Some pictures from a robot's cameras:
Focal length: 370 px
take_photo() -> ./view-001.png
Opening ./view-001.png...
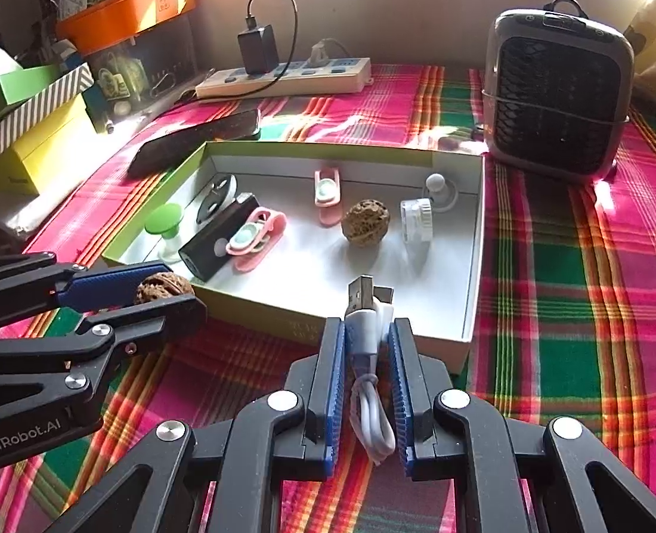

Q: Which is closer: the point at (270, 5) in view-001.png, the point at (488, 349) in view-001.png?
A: Between the point at (488, 349) in view-001.png and the point at (270, 5) in view-001.png, the nearer to the camera turns out to be the point at (488, 349) in view-001.png.
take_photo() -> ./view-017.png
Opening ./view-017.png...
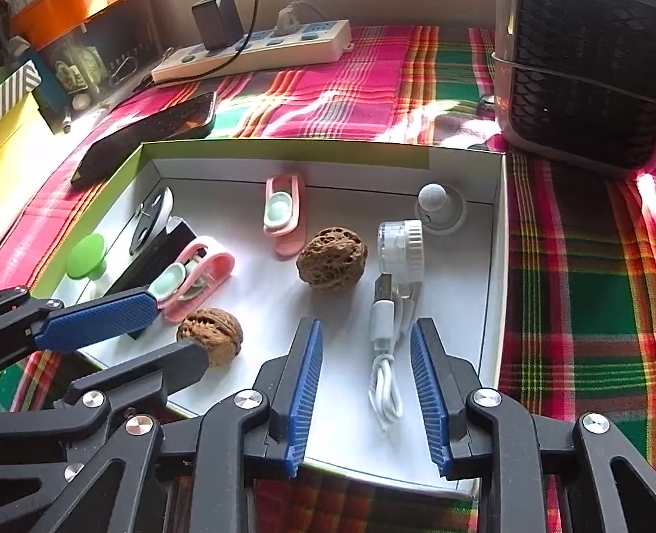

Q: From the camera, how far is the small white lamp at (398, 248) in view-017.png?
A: The small white lamp at (398, 248) in view-017.png has a depth from the camera of 148 mm.
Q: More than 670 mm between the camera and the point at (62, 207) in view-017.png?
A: nope
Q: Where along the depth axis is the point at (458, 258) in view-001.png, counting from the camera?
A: The distance between the lens and the point at (458, 258) in view-001.png is 218 mm.
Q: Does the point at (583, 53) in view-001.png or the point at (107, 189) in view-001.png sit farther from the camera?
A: Of the point at (583, 53) in view-001.png and the point at (107, 189) in view-001.png, the camera is farther from the point at (107, 189) in view-001.png.
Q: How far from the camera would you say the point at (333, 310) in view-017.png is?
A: The range from the camera to the point at (333, 310) in view-017.png is 166 mm.
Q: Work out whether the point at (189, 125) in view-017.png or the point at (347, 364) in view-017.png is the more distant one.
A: Ranking the point at (189, 125) in view-017.png and the point at (347, 364) in view-017.png by depth, the farther comes out as the point at (189, 125) in view-017.png.
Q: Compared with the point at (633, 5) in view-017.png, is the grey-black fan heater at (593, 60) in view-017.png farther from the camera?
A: yep
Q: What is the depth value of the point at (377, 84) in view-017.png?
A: Looking through the camera, the point at (377, 84) in view-017.png is about 288 mm away.
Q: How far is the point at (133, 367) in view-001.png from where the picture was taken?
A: The distance from the camera to the point at (133, 367) in view-001.png comes out to 206 mm.
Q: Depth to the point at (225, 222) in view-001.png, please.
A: Relative to the camera, the point at (225, 222) in view-001.png sits at a depth of 238 mm.
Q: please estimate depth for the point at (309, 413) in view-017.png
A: The range from the camera to the point at (309, 413) in view-017.png is 92 mm.
